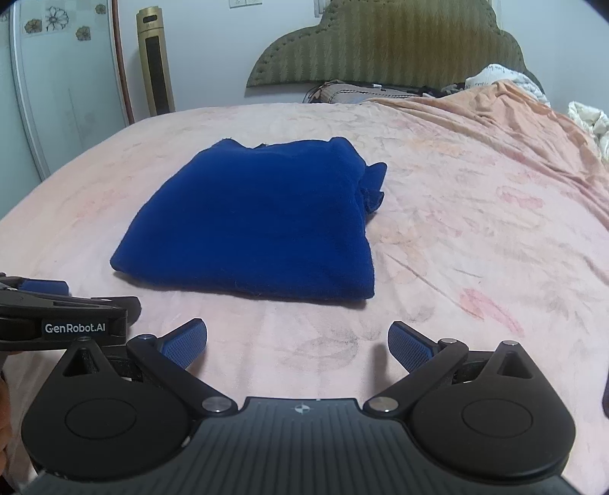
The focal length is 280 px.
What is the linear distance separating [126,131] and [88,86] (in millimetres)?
747

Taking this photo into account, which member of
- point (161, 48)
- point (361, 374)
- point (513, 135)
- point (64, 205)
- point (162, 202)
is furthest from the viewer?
point (161, 48)

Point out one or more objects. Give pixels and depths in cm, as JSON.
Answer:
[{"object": "rumpled peach blanket", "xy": [513, 126], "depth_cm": 50.0}]

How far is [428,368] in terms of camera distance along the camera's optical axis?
72mm

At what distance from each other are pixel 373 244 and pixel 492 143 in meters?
0.426

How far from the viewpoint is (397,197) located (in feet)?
0.994

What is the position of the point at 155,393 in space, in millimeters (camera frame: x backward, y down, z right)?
(-55, 33, -35)

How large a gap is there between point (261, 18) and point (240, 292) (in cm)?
152.8

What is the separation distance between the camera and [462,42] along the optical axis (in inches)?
43.79

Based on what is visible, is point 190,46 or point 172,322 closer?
point 172,322

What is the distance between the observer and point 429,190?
314mm

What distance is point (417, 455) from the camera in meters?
0.040

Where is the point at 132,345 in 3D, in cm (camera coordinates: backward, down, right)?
(-7.7, 3.0, -5.6)

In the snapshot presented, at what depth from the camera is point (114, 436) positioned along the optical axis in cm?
3.8

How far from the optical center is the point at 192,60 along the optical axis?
1.169 metres

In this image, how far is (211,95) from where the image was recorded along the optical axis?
1.320 m

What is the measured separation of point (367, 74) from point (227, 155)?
4.517 ft

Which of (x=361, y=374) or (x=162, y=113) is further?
(x=162, y=113)
